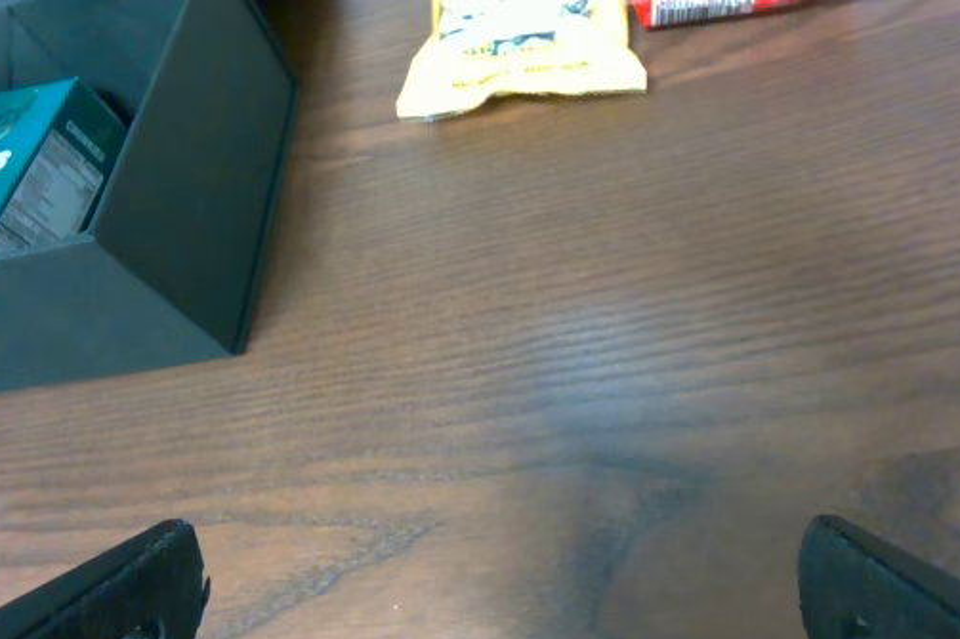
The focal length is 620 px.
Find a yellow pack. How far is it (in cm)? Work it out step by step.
Position in the image: (510, 46)
Edge pixels: (415, 59), (636, 59)
Size in the image = 636 - 415 = 221 px
Physical size ≈ 10.1 cm
Distance from the camera = focal length * physical size / size in the image = 620 * 10.1 / 221 = 28.3 cm
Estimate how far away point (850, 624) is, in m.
0.082
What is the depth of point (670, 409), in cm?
19.8
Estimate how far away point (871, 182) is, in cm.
22.2
